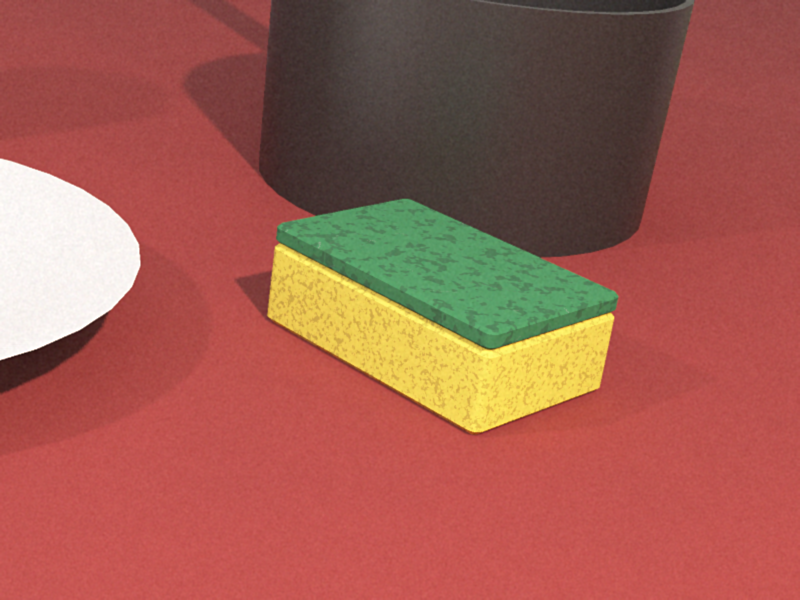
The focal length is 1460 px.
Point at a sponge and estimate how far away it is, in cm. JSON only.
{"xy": [441, 311], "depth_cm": 41.3}
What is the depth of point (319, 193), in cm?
56.3
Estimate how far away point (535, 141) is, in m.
0.536
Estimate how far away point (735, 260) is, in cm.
58.7
